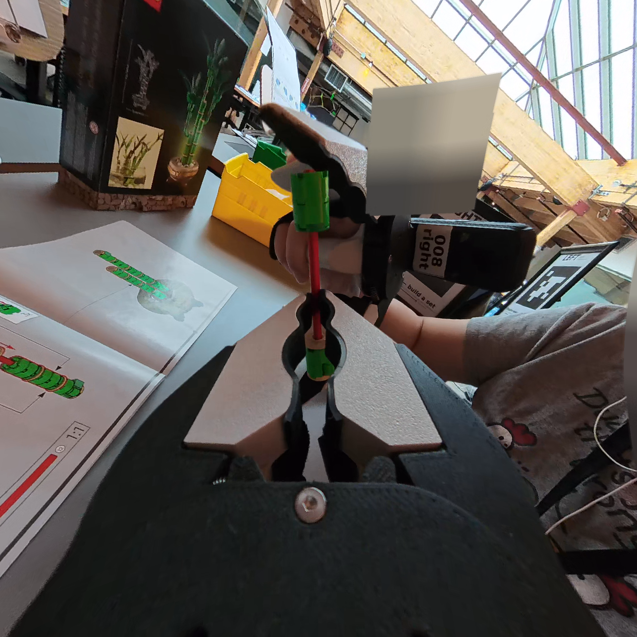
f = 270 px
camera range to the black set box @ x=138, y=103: 311 millimetres.
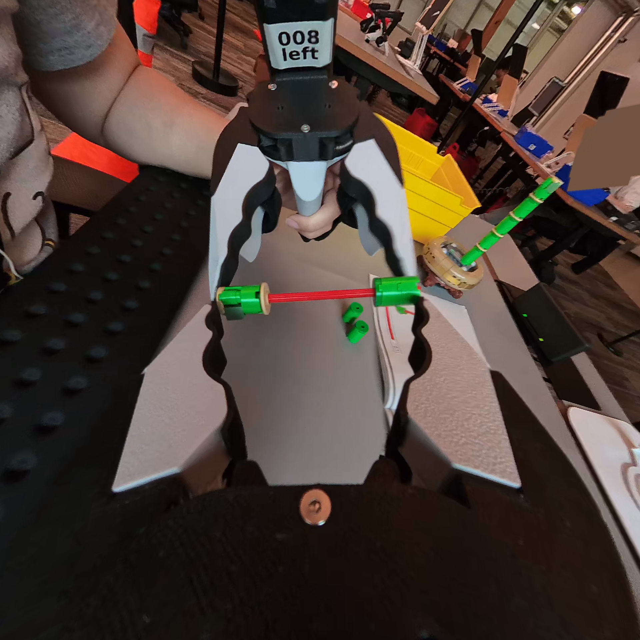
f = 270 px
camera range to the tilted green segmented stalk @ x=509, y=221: 344 millimetres.
